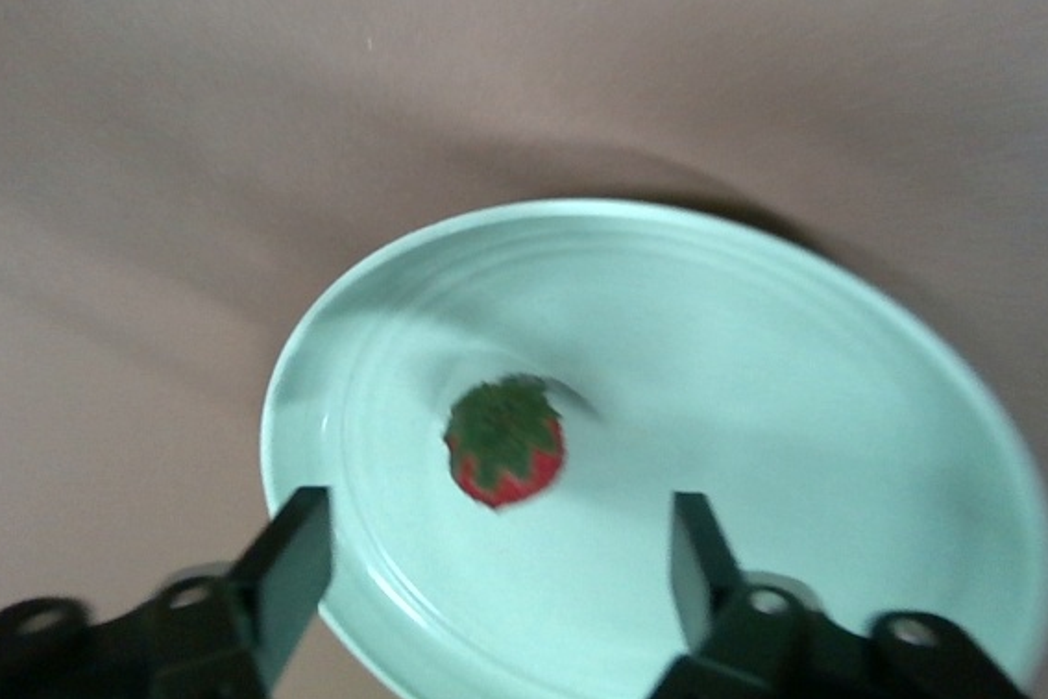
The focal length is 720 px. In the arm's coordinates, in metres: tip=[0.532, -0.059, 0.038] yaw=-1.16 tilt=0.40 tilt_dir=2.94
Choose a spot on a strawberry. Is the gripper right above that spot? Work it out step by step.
Strawberry: pixel (505, 441)
Where the gripper would land: (517, 499)
Error right in the image ≈ -0.004 m
Error up in the image ≈ 0.014 m
Image right, in the arm's axes = (cos(yaw), sin(yaw)) = (cos(-1.16), sin(-1.16)) = (0.399, -0.917)
Image up, in the arm's axes = (-sin(yaw), cos(yaw)) = (0.917, 0.399)
Move = error right × image right + error up × image up = -0.004 × (0.399, -0.917) + 0.014 × (0.917, 0.399) = (0.011, 0.009) m
New position = tip + move = (0.532, -0.059) + (0.011, 0.009) = (0.543, -0.050) m
Distance to move = √(0.011² + 0.009²) = 0.014 m
Lined up (within 0.02 m)? 0.014 < 0.02, so yes
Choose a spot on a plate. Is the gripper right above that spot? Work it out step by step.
Plate: pixel (834, 433)
Where the gripper would land: (517, 499)
Error right in the image ≈ 0.075 m
Error up in the image ≈ 0.014 m
Image right, in the arm's axes = (cos(yaw), sin(yaw)) = (cos(-1.16), sin(-1.16)) = (0.399, -0.917)
Image up, in the arm's axes = (-sin(yaw), cos(yaw)) = (0.917, 0.399)
Move = error right × image right + error up × image up = 0.075 × (0.399, -0.917) + 0.014 × (0.917, 0.399) = (0.043, -0.063) m
New position = tip + move = (0.532, -0.059) + (0.043, -0.063) = (0.575, -0.122) m
Distance to move = √(0.043² + (-0.063)²) = 0.076 m
Lined up (within 0.02 m)? 0.076 ≥ 0.02, so no
